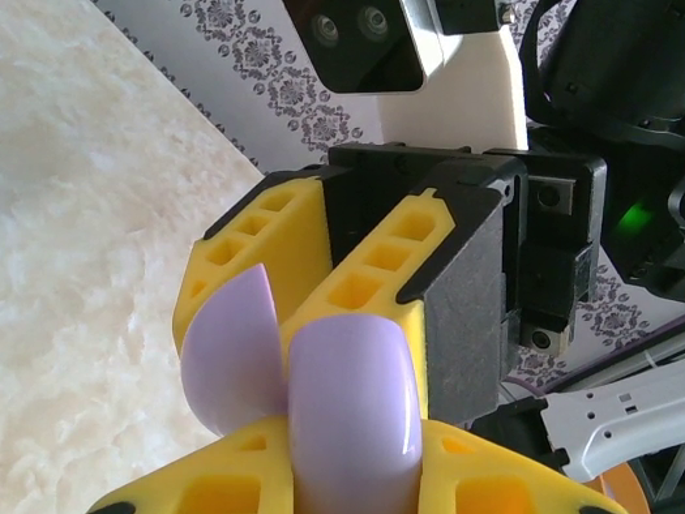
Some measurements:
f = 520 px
| farther of the spot at 412,25 and the spot at 232,148 | the spot at 232,148 |
| the spot at 167,232 compared to the spot at 424,342, nearer | the spot at 424,342 |
| line length the spot at 444,45 to the spot at 604,68 | 7.0 cm |
| farther target (the spot at 135,364, the spot at 604,68) | the spot at 135,364 |
| the spot at 444,45 depth value | 14.1 cm |
| Euclidean distance the spot at 135,364 to the spot at 412,25 | 29.3 cm |
| the spot at 167,232 / the spot at 424,342 distance | 37.3 cm |
